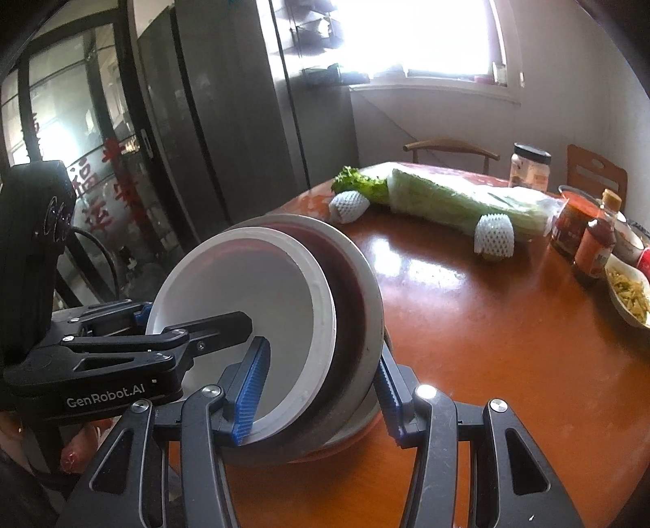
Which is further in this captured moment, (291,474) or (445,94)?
(445,94)

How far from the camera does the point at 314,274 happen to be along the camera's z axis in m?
0.110

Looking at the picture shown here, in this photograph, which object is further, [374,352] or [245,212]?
[245,212]

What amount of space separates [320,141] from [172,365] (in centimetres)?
106.6

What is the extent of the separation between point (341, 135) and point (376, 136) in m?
0.243

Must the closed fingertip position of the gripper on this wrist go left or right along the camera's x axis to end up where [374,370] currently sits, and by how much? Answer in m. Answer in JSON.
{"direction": "right", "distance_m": 0.020}

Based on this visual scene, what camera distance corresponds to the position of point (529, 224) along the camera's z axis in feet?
0.879

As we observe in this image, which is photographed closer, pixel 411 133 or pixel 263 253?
pixel 263 253

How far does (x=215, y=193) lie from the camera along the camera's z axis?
113.7cm

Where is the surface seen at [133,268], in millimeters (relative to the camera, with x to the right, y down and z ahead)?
(-1049, -52, 1116)

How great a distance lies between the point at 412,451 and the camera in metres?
0.158

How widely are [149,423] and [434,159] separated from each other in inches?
55.24

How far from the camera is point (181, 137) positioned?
987 mm

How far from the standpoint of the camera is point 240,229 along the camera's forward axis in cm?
13.3

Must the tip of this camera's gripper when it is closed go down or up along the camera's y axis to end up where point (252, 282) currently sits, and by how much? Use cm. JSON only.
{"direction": "up", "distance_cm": 3.3}

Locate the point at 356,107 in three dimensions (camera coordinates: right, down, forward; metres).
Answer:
(0.190, -0.926, 1.125)

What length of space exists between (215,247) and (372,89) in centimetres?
135.6

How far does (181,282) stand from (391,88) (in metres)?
1.370

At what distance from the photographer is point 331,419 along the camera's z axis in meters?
0.084

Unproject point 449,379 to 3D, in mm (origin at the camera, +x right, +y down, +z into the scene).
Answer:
(120, 95, 199)

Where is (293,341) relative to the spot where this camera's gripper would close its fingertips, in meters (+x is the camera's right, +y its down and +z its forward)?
(-0.017, -0.001, 0.006)

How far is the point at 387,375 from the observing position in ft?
0.293

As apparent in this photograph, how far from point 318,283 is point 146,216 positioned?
1.628 m

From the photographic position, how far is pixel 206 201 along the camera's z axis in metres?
1.222

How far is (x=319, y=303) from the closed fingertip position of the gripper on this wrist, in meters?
0.037

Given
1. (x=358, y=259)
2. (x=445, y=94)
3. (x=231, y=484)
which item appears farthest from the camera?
(x=445, y=94)

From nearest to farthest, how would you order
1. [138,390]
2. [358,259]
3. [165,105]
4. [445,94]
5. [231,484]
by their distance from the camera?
[138,390]
[358,259]
[231,484]
[445,94]
[165,105]
